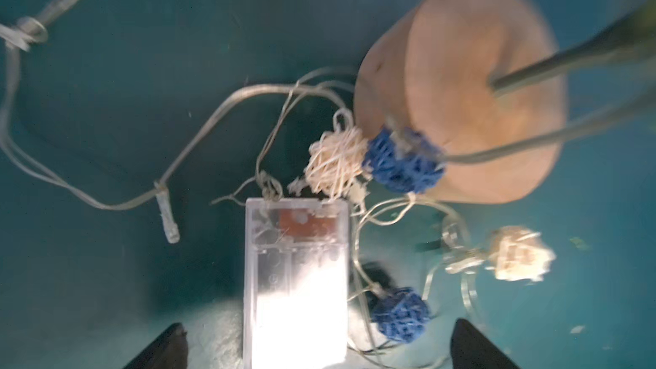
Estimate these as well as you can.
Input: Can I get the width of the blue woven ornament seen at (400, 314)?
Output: 28 millimeters
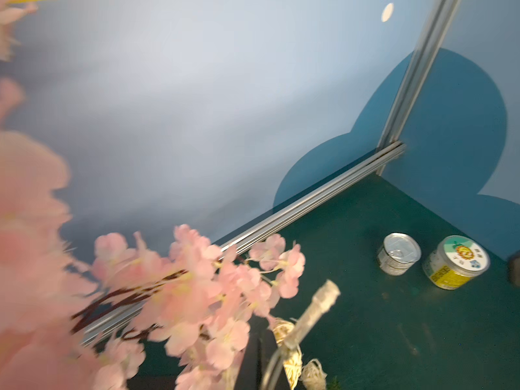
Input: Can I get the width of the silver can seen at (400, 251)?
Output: 94 millimeters
